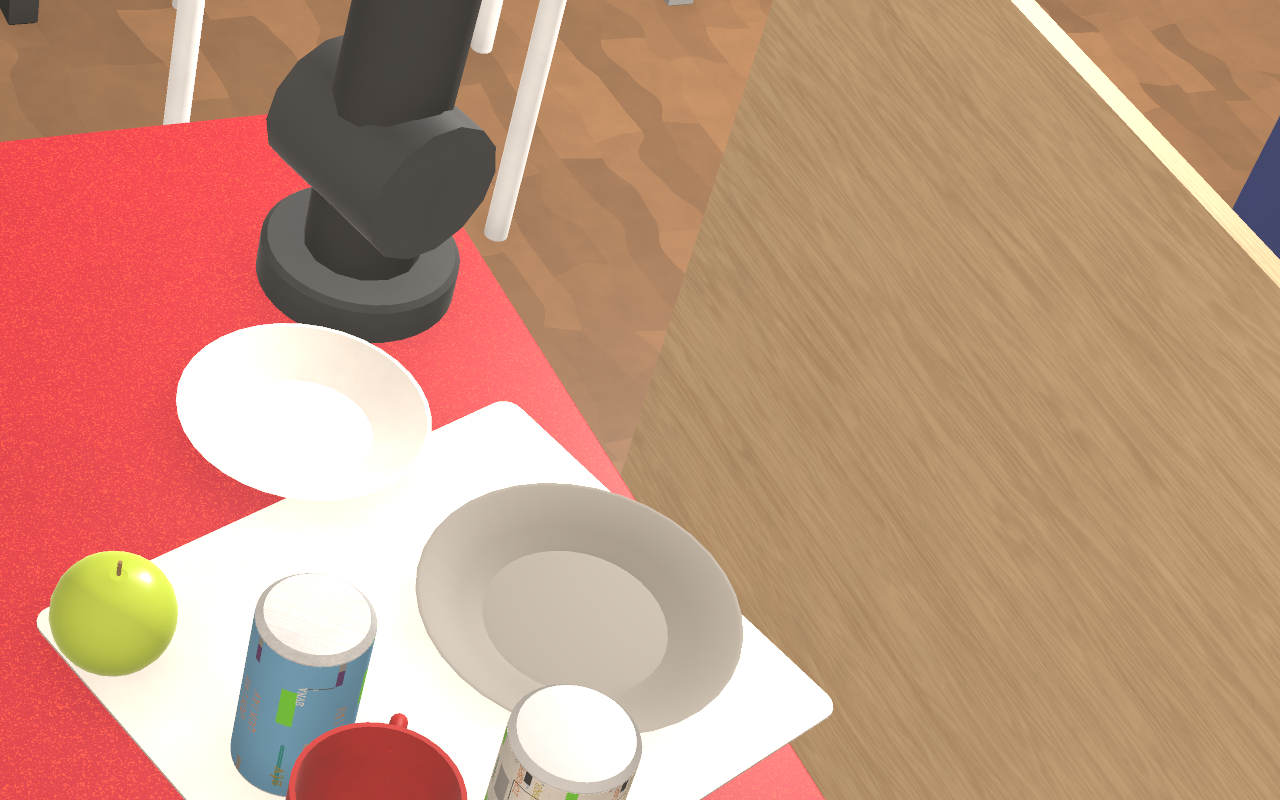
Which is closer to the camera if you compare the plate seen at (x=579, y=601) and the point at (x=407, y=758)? The point at (x=407, y=758)
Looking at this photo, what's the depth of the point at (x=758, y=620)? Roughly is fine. 7 feet
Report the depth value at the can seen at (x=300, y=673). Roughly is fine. 4 feet
